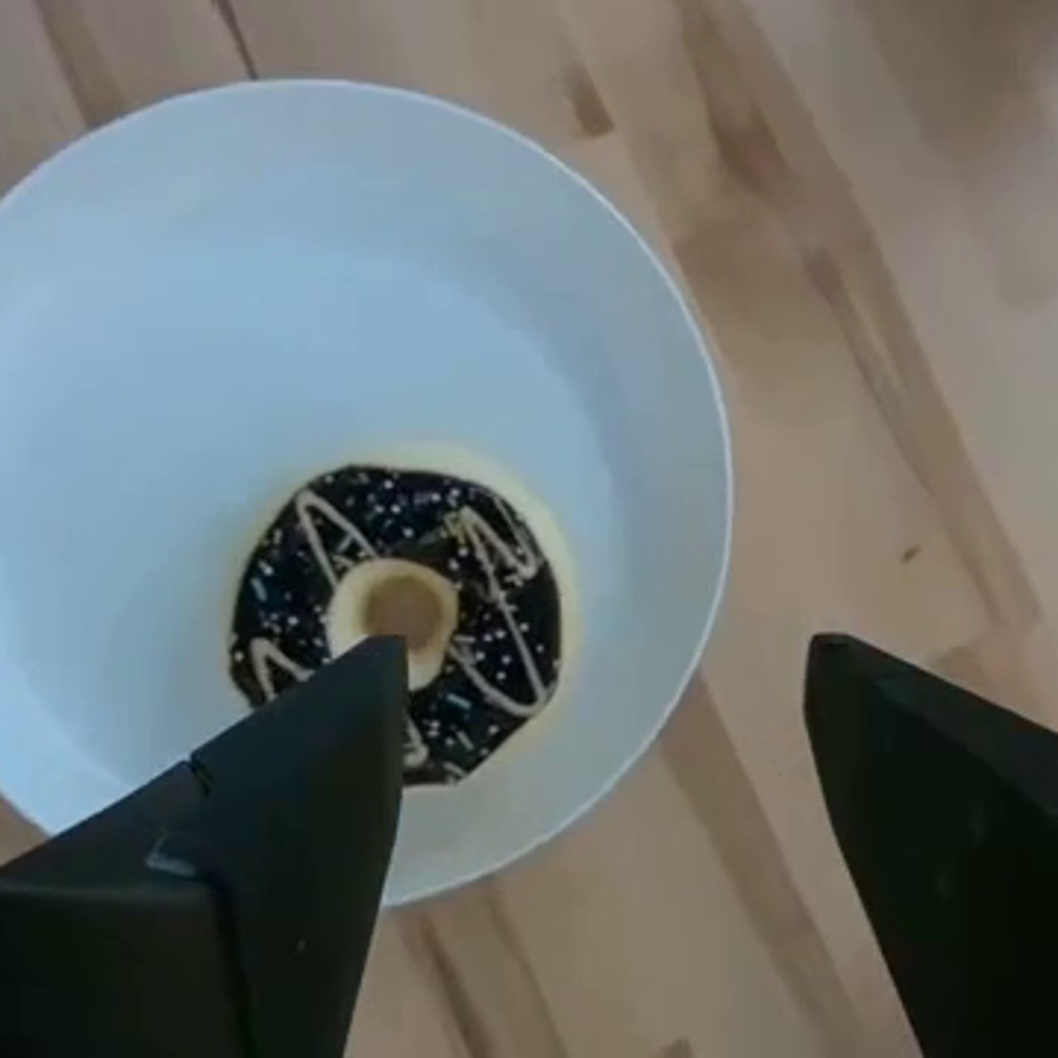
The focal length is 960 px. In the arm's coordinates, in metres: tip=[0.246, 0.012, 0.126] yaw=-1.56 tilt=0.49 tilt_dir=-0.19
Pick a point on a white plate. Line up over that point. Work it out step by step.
White plate: at (45, 383)
Going straight down, the gripper lands at: (536, 664)
Error right in the picture ≈ -0.115 m
Error up in the picture ≈ 0.064 m
Picture right, in the arm's axes = (cos(yaw), sin(yaw)) = (cos(-1.56), sin(-1.56)) = (0.011, -1.000)
Picture up, in the arm's axes = (-sin(yaw), cos(yaw)) = (1.000, 0.011)
Move = error right × picture right + error up × picture up = -0.115 × (0.011, -1.000) + 0.064 × (1.000, 0.011) = (0.063, 0.116) m
Goal = tip + move = (0.246, 0.012) + (0.063, 0.116) = (0.309, 0.128) m
Distance to move = √(0.063² + 0.116²) = 0.132 m
Lined up before moving (within 0.02 m)? 0.132 ≥ 0.02, so no
